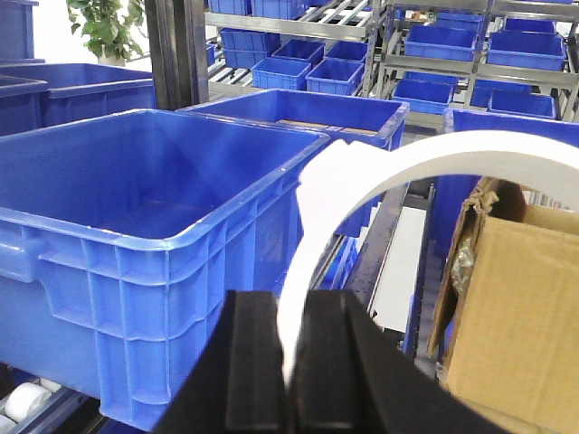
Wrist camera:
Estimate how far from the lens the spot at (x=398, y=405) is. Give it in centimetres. It's roughly 7.1 cm from the lens.
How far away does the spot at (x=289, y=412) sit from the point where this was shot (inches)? 3.0 in from the camera.
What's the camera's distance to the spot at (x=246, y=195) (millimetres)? Close to 398 mm.
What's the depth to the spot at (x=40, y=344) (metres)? Roughly 0.384 m.
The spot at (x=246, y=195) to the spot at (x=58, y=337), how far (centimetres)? Around 19.3 cm, point to point.
